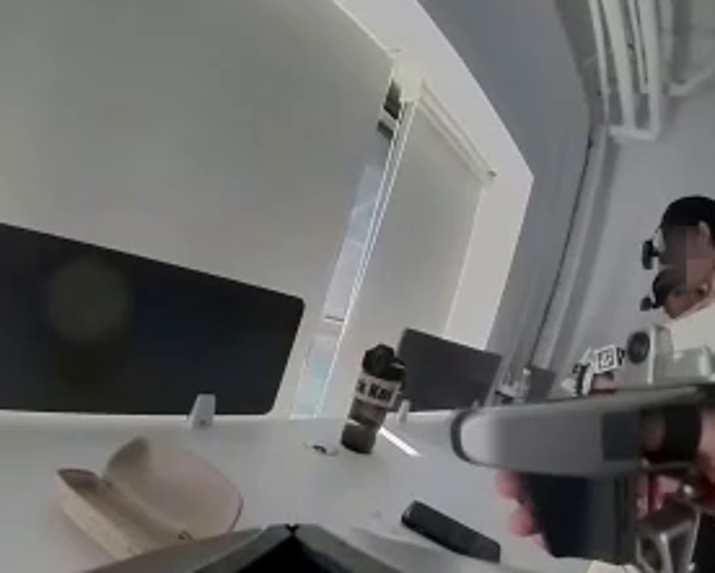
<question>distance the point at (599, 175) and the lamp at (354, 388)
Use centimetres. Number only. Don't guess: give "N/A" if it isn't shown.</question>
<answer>N/A</answer>
<question>Find the case and give the pixel. Don't guess: give "N/A" if it isn't shown.</question>
<answer>(146, 493)</answer>
